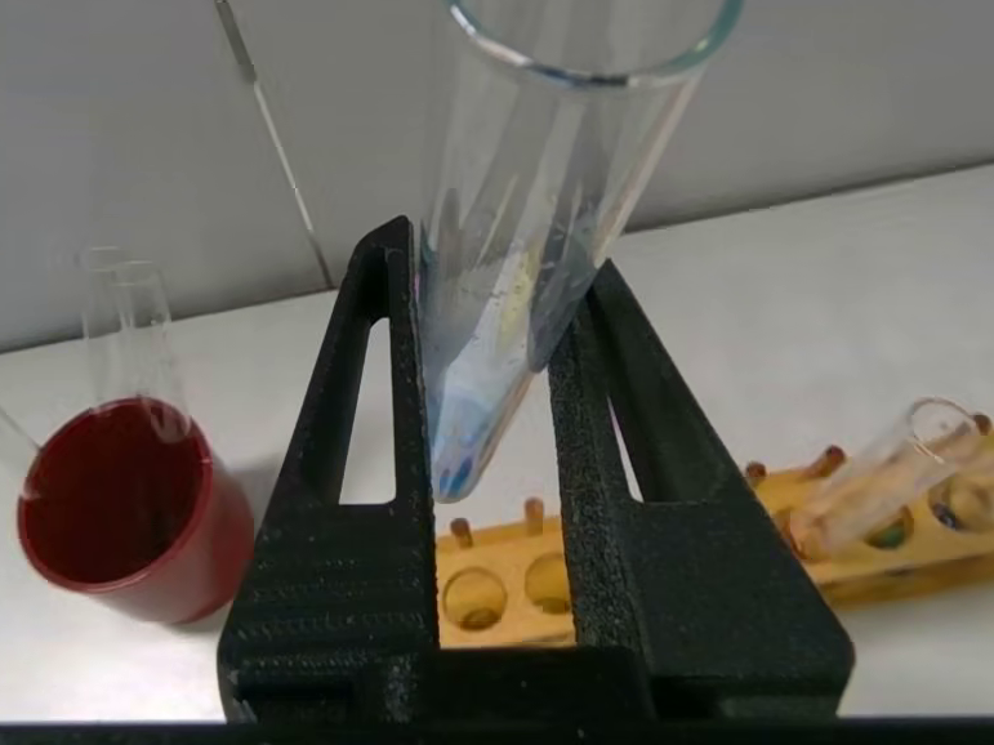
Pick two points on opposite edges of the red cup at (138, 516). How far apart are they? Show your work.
True span ≈ 8.1 cm
Edges: (104, 604), (179, 413)
Span in the image = √((179 − 104)² + (604 − 413)²) = 205 px
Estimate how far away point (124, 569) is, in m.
0.39
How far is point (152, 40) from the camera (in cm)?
34.5
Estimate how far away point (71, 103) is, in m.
0.36
